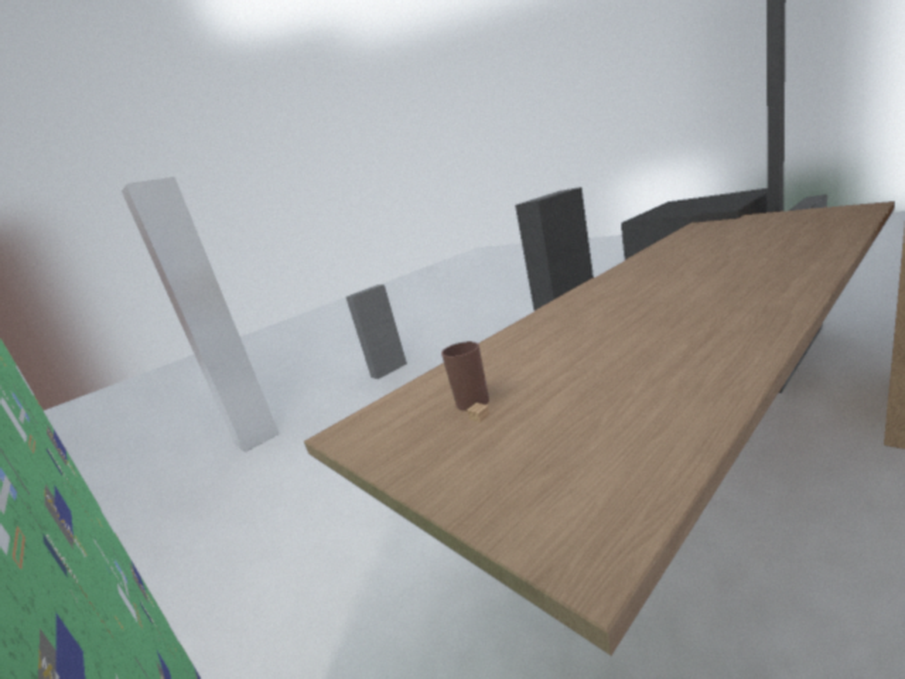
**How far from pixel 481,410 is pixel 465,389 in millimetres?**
about 48 millimetres

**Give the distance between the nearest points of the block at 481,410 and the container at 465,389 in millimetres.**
about 10 millimetres

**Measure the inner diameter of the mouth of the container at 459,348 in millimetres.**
about 60 millimetres

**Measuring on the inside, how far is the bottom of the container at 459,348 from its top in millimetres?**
about 97 millimetres

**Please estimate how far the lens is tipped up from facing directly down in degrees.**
about 72°

